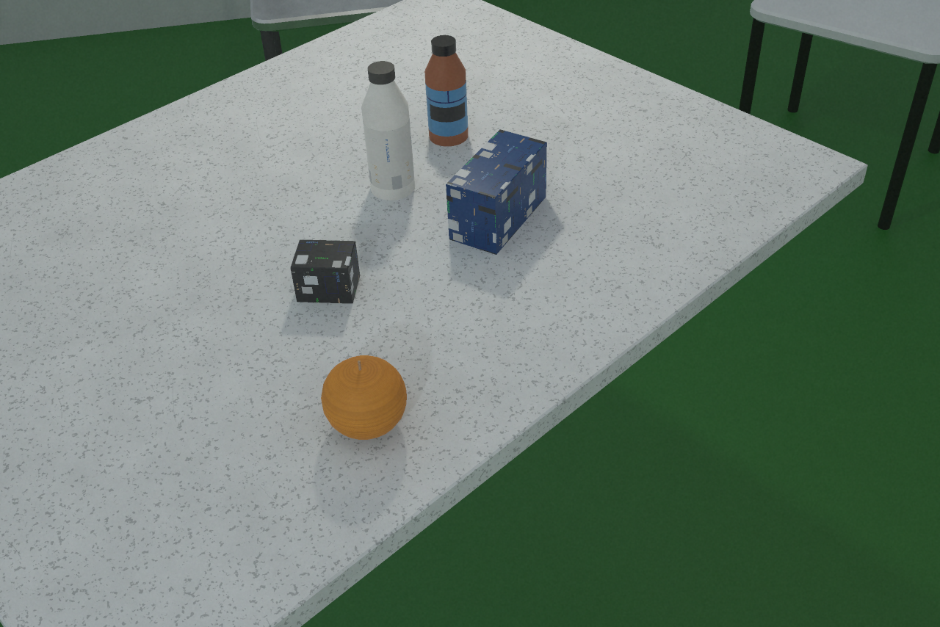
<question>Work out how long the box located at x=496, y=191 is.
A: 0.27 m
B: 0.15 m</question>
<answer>B</answer>
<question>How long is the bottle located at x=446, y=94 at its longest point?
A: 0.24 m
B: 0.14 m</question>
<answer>B</answer>
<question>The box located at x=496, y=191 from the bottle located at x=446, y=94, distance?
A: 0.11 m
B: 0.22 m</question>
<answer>B</answer>
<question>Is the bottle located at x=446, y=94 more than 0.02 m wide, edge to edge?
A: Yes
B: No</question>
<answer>A</answer>
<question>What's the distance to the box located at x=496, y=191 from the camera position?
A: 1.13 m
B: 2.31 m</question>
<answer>A</answer>
